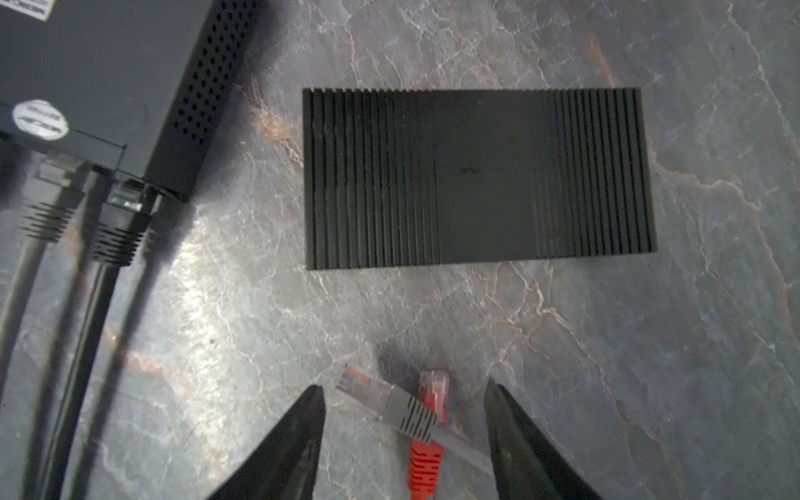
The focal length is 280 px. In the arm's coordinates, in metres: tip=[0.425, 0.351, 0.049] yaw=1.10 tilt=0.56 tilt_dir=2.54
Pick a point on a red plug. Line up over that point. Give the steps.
Red plug: at (433, 390)
Going straight down, the gripper lands at: (397, 381)
Gap right in the picture ≈ 0.016 m
Gap up in the picture ≈ -0.007 m
Picture right, in the arm's axes = (cos(yaw), sin(yaw)) = (cos(1.10), sin(1.10)) = (0.454, 0.891)
Picture up, in the arm's axes = (-sin(yaw), cos(yaw)) = (-0.891, 0.454)
Move = gap right × picture right + gap up × picture up = 0.016 × (0.454, 0.891) + (-0.007) × (-0.891, 0.454) = (0.014, 0.011) m
New position = tip + move = (0.425, 0.351) + (0.014, 0.011) = (0.439, 0.362) m
Distance to move = √(0.014² + 0.011²) = 0.018 m
Already lined up (within 0.02 m)? 0.018 < 0.02, so yes
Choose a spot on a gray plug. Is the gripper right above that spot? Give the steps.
Gray plug: at (385, 398)
Going straight down, the gripper lands at: (397, 381)
Gap right in the picture ≈ -0.004 m
Gap up in the picture ≈ -0.005 m
Picture right, in the arm's axes = (cos(yaw), sin(yaw)) = (cos(1.10), sin(1.10)) = (0.454, 0.891)
Picture up, in the arm's axes = (-sin(yaw), cos(yaw)) = (-0.891, 0.454)
Move = gap right × picture right + gap up × picture up = -0.004 × (0.454, 0.891) + (-0.005) × (-0.891, 0.454) = (0.003, -0.006) m
New position = tip + move = (0.425, 0.351) + (0.003, -0.006) = (0.428, 0.345) m
Distance to move = √(0.003² + (-0.006)²) = 0.007 m
Lined up (within 0.02 m)? 0.007 < 0.02, so yes
